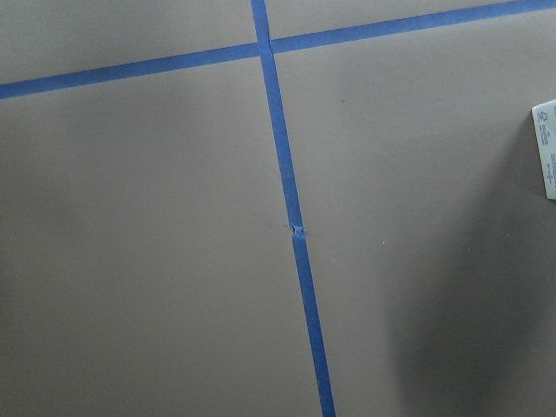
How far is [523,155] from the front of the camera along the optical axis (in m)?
0.340

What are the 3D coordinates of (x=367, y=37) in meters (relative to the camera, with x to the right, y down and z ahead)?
(0.065, -0.123, 0.332)

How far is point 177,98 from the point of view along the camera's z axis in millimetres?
331

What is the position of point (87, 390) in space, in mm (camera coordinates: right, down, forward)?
(-140, 134, 342)

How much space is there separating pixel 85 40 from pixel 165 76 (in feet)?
0.198

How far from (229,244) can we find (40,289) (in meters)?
0.140

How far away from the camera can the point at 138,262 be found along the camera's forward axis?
33.7 centimetres

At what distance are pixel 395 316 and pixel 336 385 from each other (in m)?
0.069

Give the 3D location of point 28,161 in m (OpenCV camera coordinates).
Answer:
(-0.177, -0.033, 0.331)

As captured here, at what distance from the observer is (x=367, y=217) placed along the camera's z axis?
1.115 ft

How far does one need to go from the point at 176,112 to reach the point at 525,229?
0.894 ft

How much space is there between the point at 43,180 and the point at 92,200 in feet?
0.122

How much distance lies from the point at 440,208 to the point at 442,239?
0.078 feet

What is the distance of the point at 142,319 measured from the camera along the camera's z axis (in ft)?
1.114

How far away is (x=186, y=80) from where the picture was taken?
1.084ft

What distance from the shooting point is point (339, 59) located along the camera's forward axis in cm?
33.2

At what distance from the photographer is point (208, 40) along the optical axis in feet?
1.079

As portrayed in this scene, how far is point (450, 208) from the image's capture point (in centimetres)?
34.1
